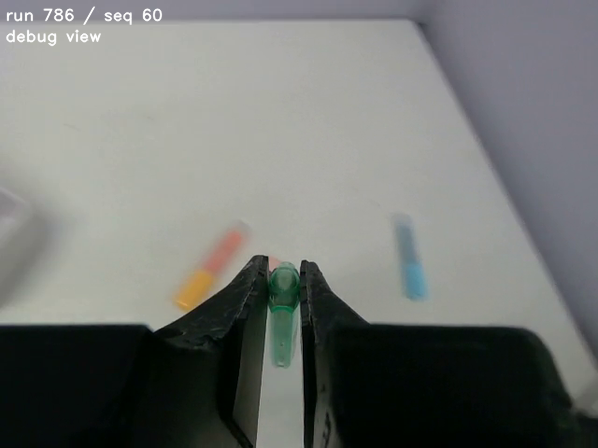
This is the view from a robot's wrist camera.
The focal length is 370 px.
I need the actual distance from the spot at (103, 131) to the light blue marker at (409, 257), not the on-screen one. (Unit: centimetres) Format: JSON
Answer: {"result_cm": 41.1}
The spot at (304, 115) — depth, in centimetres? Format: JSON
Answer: {"result_cm": 52.1}
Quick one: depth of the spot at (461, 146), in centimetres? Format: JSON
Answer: {"result_cm": 61.8}
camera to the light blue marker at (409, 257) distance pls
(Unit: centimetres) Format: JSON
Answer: {"result_cm": 50.0}
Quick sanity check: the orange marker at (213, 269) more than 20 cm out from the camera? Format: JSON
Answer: {"result": true}
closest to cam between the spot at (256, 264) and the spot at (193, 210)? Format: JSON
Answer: {"result": "spot at (256, 264)"}
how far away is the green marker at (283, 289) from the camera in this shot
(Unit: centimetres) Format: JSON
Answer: {"result_cm": 13.6}
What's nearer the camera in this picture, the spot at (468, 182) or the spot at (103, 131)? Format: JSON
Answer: {"result": "spot at (103, 131)"}
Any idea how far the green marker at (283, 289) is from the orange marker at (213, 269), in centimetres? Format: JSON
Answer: {"result_cm": 26.8}
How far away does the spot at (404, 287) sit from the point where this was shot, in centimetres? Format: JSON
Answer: {"result_cm": 48.3}
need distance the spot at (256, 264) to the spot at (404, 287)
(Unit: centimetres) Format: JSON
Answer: {"result_cm": 38.5}
